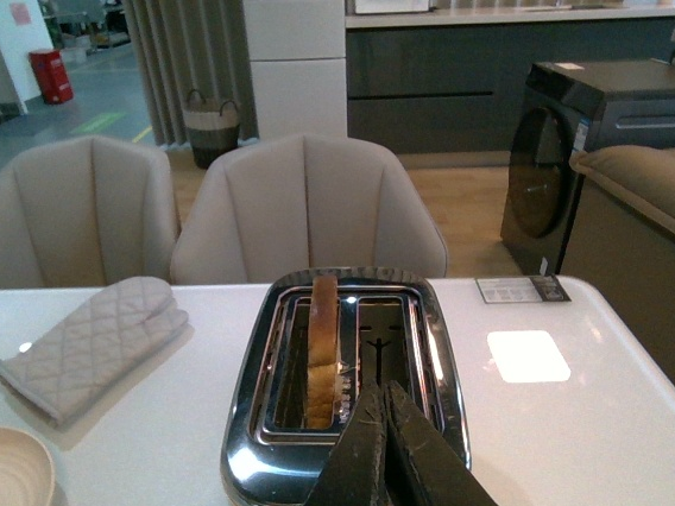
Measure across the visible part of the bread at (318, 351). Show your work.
True span ≈ 2.0 cm
Edge pixels: (308, 351), (338, 352)
Span in pixels = sqrt((338 - 308)^2 + (352 - 351)^2) = 30 px
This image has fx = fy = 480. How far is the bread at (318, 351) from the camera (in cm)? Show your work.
Depth = focal length * true span / span in pixels = 480 * 2.0 / 30 = 32.0 cm
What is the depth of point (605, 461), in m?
0.488
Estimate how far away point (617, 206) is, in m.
1.440
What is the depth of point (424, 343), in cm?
36.1
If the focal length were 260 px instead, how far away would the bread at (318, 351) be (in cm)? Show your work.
Depth = focal length * true span / span in pixels = 260 * 2.0 / 30 = 17.3 cm
